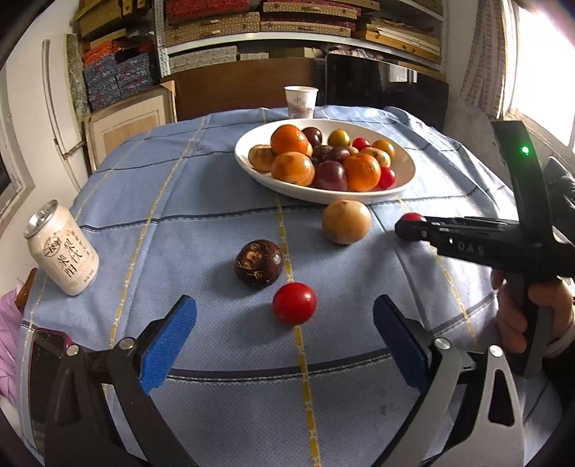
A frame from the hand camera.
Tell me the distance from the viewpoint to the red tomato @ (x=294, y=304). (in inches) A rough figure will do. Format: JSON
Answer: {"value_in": 6}
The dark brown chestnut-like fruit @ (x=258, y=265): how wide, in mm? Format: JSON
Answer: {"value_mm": 38}
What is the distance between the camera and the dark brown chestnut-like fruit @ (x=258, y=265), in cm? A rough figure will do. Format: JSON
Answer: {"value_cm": 17}
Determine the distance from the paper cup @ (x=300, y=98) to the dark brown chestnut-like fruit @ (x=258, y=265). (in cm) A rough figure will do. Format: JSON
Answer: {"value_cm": 40}
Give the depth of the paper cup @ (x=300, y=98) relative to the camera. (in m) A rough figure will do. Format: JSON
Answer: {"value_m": 0.40}
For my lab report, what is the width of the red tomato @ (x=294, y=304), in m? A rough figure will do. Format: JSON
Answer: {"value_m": 0.03}
